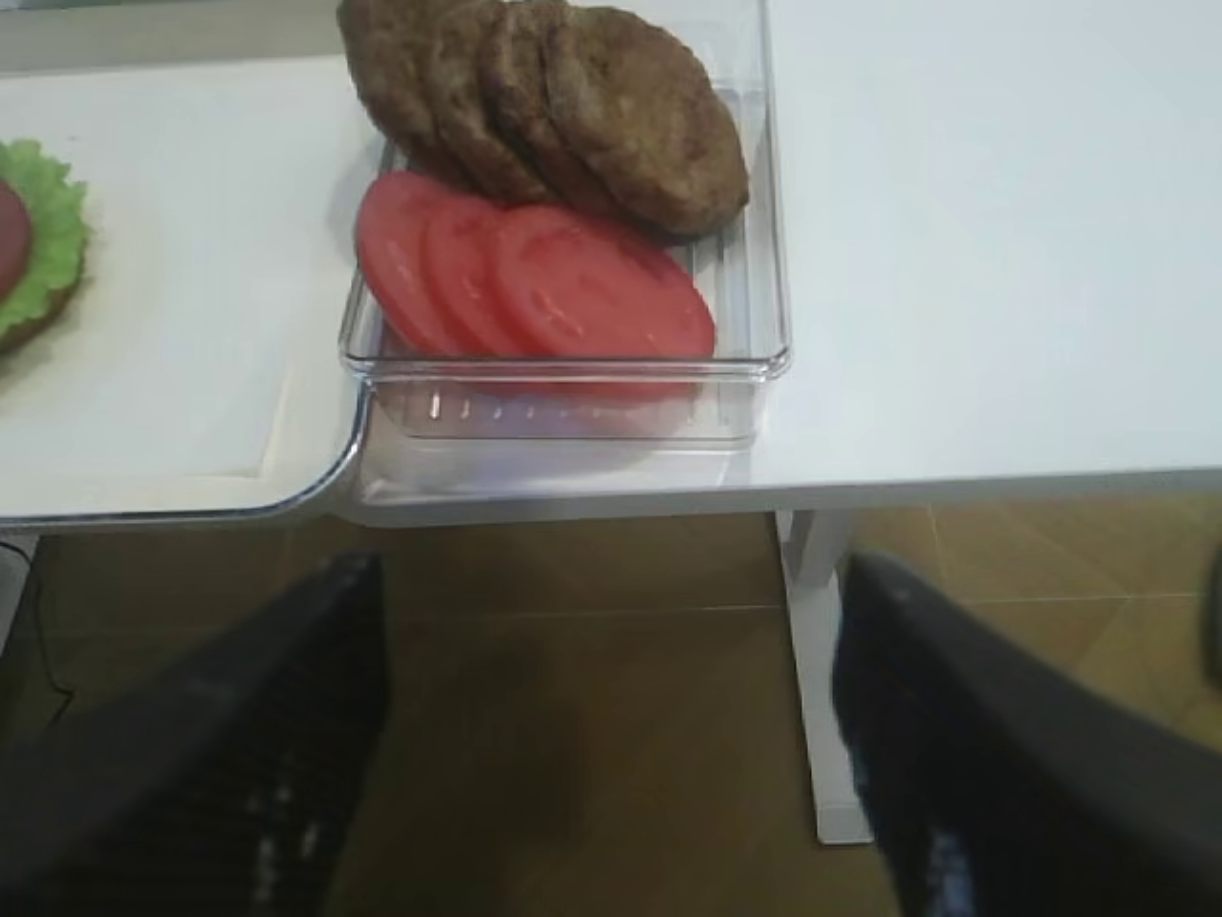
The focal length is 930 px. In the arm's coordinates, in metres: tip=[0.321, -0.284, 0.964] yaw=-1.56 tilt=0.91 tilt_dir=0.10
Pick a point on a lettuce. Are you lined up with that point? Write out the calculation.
Lettuce: at (56, 230)
Where the gripper would land if lowered vertically: (670, 805)
Offset right in the image ~ -0.216 m
Offset up in the image ~ 0.195 m
Image right, in the arm's axes = (cos(yaw), sin(yaw)) = (cos(-1.56), sin(-1.56)) = (0.011, -1.000)
Image up, in the arm's axes = (-sin(yaw), cos(yaw)) = (1.000, 0.011)
Move = offset right * image right + offset up * image up = -0.216 * (0.011, -1.000) + 0.195 * (1.000, 0.011) = (0.193, 0.218) m
Goal = tip + move = (0.321, -0.284) + (0.193, 0.218) = (0.514, -0.066) m
Distance to move = sqrt(0.193**2 + 0.218**2) = 0.291 m
Lined up (within 0.02 m)? 0.291 >= 0.02, so no
